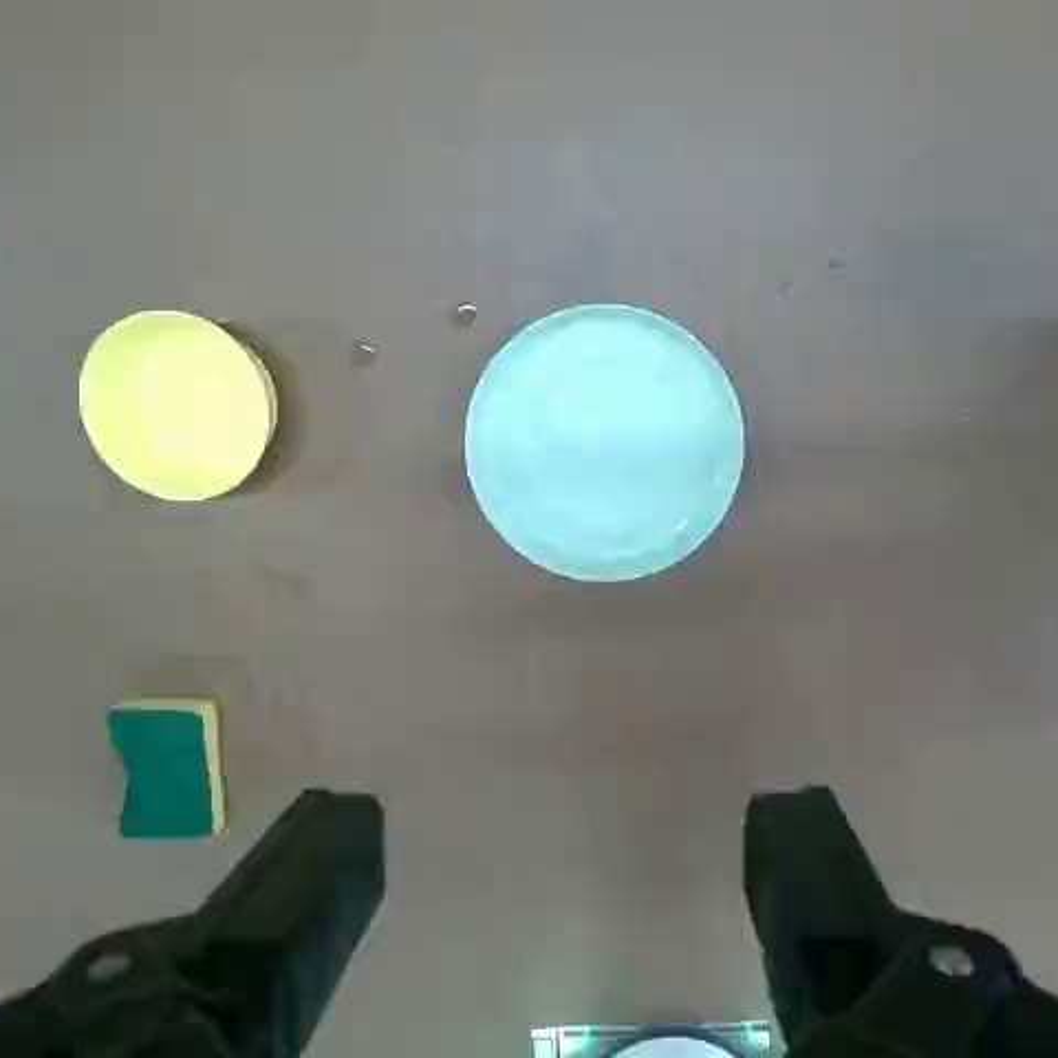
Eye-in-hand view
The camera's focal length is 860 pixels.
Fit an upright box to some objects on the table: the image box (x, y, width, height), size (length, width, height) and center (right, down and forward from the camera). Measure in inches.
- yellow bowl: [79, 311, 199, 189], [4.4, 4.4, 1.6], [-8.9, -3.2, 23.0] in
- light blue plate: [465, 304, 280, 278], [7.0, 7.0, 0.6], [2.0, -2.2, 22.5] in

